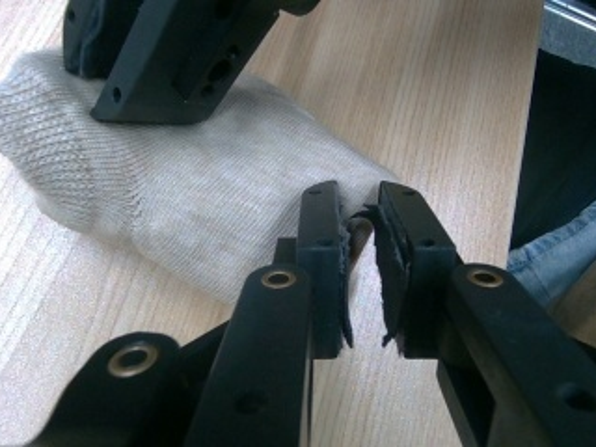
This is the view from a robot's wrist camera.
Along the camera's viewing axis, the surface at (x=189, y=233) is 3.8 inches out.
The distance between the lens and the pale knitted sock @ (x=166, y=187) is 3.7 inches.
The range from the camera to the surface at (x=185, y=278) is 3.8 inches.
The estimated distance from the pale knitted sock @ (x=166, y=187) to the surface at (x=321, y=263) is 1.8 inches.
From where the picture was taken, the surface at (x=300, y=170) is about 3.7 inches away.
Out of the surface at (x=382, y=54) and the surface at (x=47, y=114), the one further from the camera is the surface at (x=382, y=54).
